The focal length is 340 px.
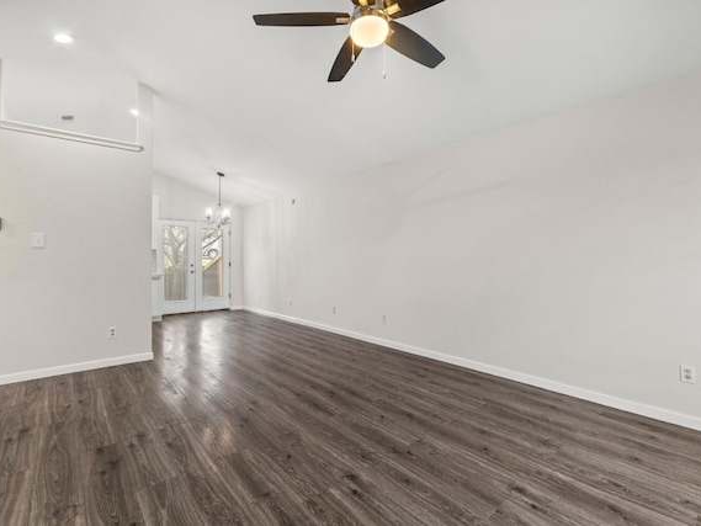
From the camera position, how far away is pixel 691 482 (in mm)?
1904

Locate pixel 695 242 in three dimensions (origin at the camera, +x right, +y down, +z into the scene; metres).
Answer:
(2.54, -0.15, 2.55)

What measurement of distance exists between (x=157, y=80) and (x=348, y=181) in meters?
2.83

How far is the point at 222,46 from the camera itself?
3101mm

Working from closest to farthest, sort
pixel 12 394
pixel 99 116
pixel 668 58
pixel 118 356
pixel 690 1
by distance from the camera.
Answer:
1. pixel 690 1
2. pixel 668 58
3. pixel 12 394
4. pixel 118 356
5. pixel 99 116

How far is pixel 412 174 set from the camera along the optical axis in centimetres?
444

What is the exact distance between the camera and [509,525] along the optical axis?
1551 mm

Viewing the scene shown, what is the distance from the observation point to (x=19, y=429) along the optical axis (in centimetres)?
233

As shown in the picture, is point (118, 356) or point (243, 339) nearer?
point (118, 356)

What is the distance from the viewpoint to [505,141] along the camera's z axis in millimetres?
3540

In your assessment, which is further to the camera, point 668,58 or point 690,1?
point 668,58

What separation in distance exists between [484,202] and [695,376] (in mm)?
2177

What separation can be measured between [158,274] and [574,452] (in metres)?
7.04

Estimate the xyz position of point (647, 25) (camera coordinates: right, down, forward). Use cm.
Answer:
(193, -155, 224)

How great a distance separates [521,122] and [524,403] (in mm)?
2646

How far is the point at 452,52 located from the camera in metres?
2.73

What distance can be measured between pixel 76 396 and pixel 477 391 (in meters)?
3.61

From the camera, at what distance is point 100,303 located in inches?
147

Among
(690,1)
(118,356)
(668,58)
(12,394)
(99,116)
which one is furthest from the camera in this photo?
(99,116)

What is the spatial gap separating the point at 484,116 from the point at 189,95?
134 inches

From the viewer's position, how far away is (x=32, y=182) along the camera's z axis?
3345 millimetres

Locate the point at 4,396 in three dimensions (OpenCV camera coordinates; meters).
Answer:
(-3.08, 1.18, 2.91)

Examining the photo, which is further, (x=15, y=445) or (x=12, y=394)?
(x=12, y=394)
